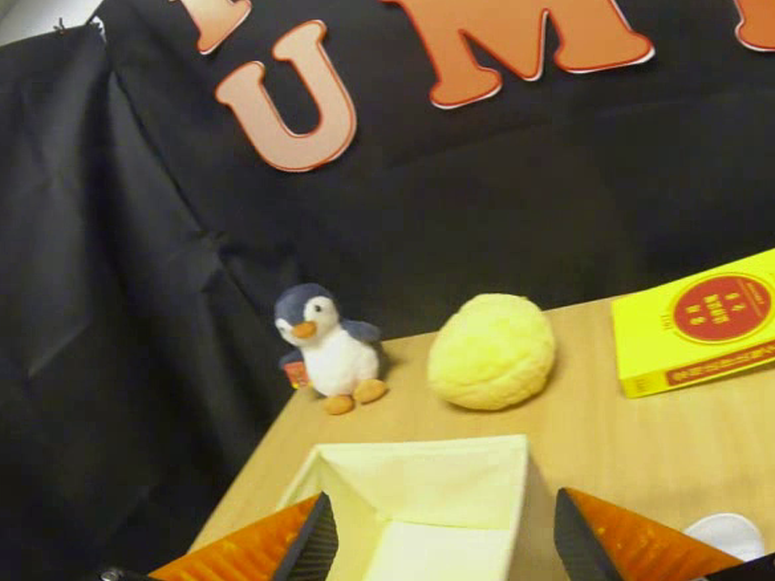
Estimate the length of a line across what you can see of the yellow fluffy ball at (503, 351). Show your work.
Real size ~ 14.7 cm
Edge pixels: (430, 351), (554, 351)
Size in pixels = 554 - 430 = 124 px
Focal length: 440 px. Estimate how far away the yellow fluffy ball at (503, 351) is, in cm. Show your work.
Depth = focal length * real size / size in pixels = 440 * 14.7 / 124 = 52.2 cm
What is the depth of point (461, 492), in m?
0.32
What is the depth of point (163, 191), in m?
0.91
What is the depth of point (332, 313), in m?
0.63
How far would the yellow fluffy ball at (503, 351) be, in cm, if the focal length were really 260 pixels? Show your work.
Depth = focal length * real size / size in pixels = 260 * 14.7 / 124 = 30.8 cm
